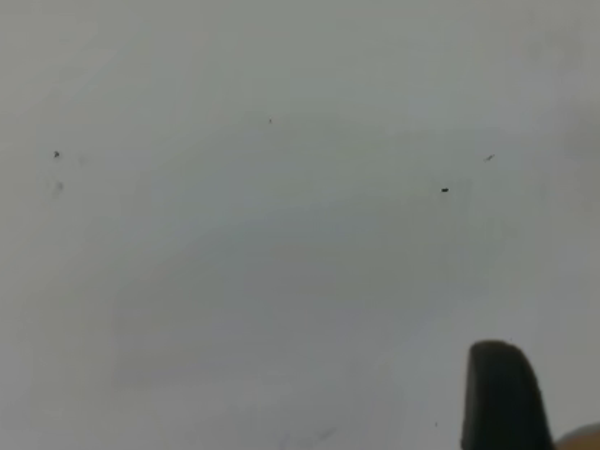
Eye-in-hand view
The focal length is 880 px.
<question>Has pixel [68, 231] got more than 63 cm of space between it and the camera?
A. No B. Yes</question>
<answer>A.</answer>
<question>What distance separates pixel [293, 91] from the camera?
A. 49.9 cm B. 200.4 cm C. 100.0 cm</question>
<answer>A.</answer>
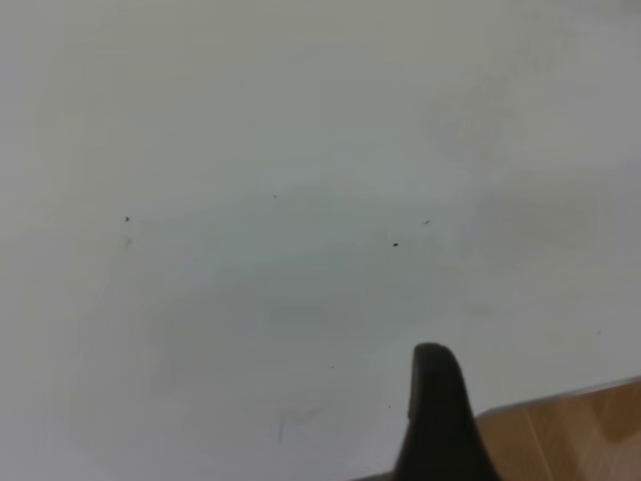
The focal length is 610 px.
<question>Has pixel [469, 176] got more than 81 cm of space between it and the camera?
A. Yes B. No</question>
<answer>B.</answer>
<question>What distance separates pixel [15, 197] from the camera?
A. 50.0 cm B. 19.8 cm C. 31.4 cm</question>
<answer>A.</answer>
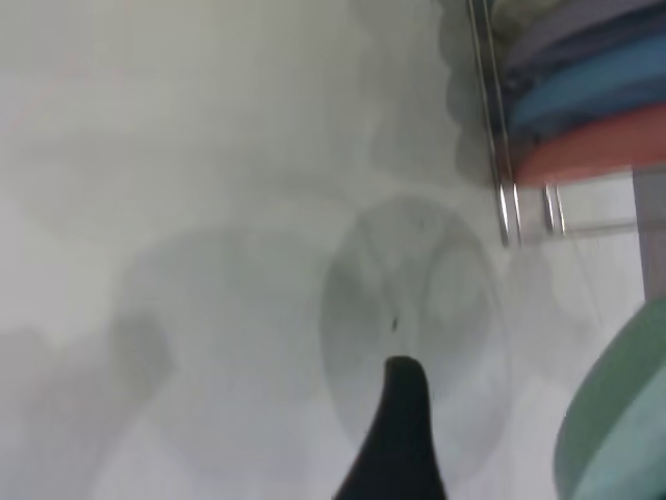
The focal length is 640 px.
<question>Has pixel [437, 170] got more than 20 cm of space between it and the camera?
A. Yes B. No</question>
<answer>A.</answer>
<question>What distance separates pixel [127, 386] from the camera?
A. 20.5 cm B. 11.4 cm</question>
<answer>A.</answer>
